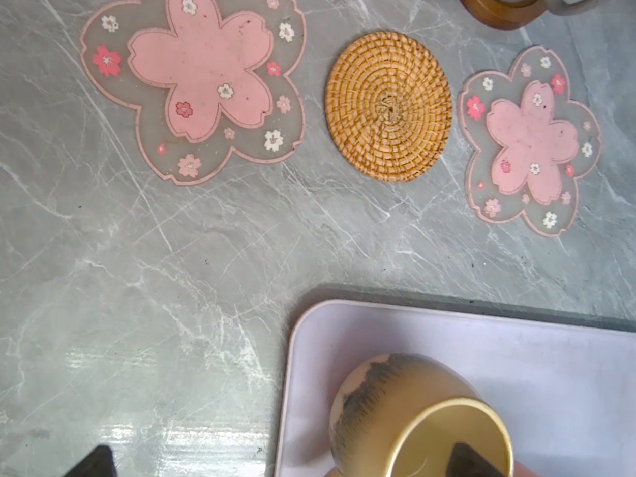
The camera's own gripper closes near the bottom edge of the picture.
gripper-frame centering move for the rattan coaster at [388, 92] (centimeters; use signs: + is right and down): (8, -8)
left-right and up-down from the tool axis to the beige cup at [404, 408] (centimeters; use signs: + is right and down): (7, 6)
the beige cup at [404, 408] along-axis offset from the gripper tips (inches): 3
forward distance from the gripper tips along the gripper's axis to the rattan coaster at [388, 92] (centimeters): 23
